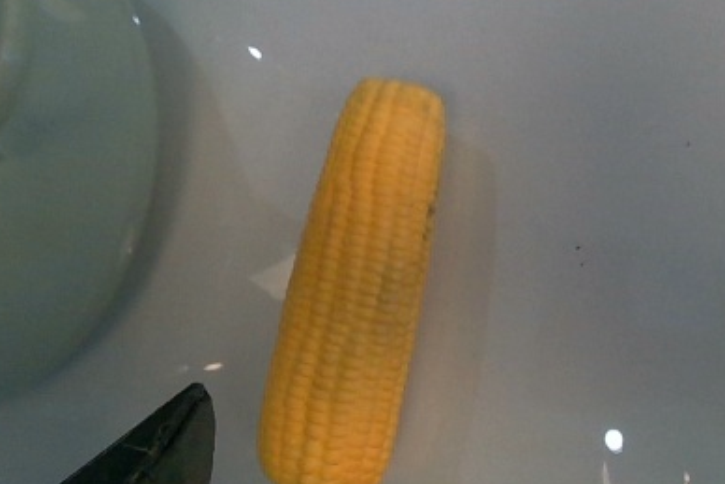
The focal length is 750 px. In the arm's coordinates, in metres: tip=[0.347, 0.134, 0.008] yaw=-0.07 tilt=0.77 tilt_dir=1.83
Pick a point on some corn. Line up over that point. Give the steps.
Corn: pixel (355, 286)
Where the gripper would land: (623, 405)
Offset right in the picture ≈ -0.084 m
Offset up in the picture ≈ 0.038 m
Picture right, in the arm's axes = (cos(yaw), sin(yaw)) = (cos(-0.07), sin(-0.07)) = (0.998, -0.070)
Picture up, in the arm's axes = (-sin(yaw), cos(yaw)) = (0.070, 0.998)
Move = offset right × picture right + offset up × picture up = -0.084 × (0.998, -0.070) + 0.038 × (0.070, 0.998) = (-0.081, 0.044) m
Goal = tip + move = (0.347, 0.134) + (-0.081, 0.044) = (0.266, 0.178) m
Distance to move = √((-0.081)² + 0.044²) = 0.092 m
Already lined up (within 0.02 m)? 0.092 ≥ 0.02, so no
